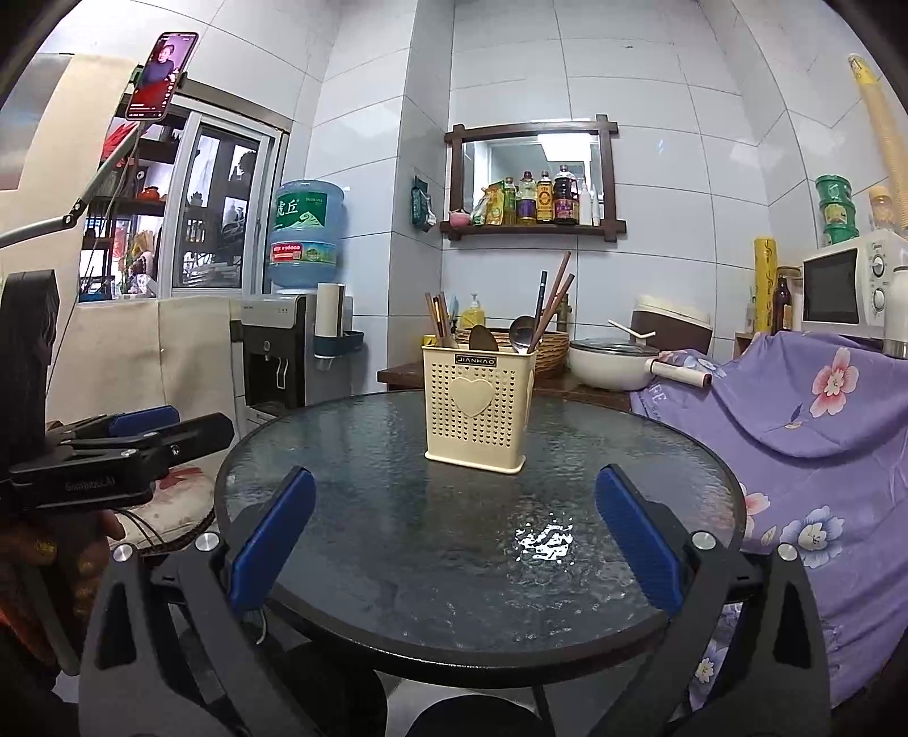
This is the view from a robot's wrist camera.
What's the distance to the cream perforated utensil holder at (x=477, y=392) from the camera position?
43.0 cm.

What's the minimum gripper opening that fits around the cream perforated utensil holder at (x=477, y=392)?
13.4 cm.

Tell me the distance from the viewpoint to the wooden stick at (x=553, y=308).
42.9 cm.

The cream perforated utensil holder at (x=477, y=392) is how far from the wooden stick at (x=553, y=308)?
14.4 cm.

